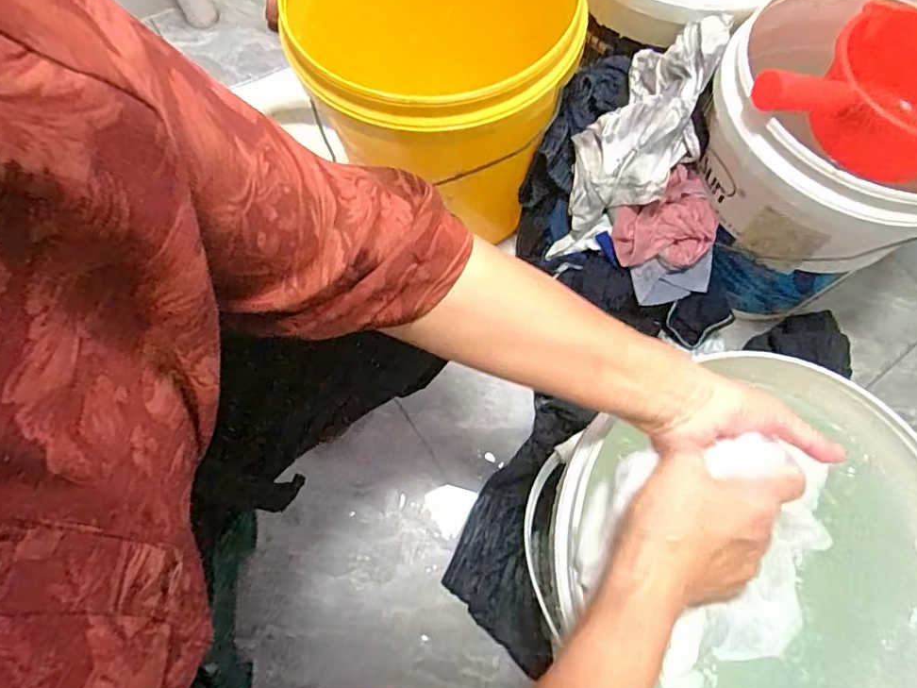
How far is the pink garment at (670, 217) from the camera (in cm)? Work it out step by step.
Opposite edges: (612, 219), (717, 219)
True span: about 12.4 cm
Span in pixels = 717 - 612 = 105 px
Focal length: about 570 px
Depth = focal length * true span / span in pixels = 570 * 12.4 / 105 = 67.3 cm
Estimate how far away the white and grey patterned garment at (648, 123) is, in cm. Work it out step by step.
Opposite edges: (728, 18), (547, 259)
True span: about 34.3 cm
Span in pixels = sqrt((728 - 547)^2 + (259 - 18)^2) = 301 px
Depth = focal length * true span / span in pixels = 570 * 34.3 / 301 = 65.0 cm
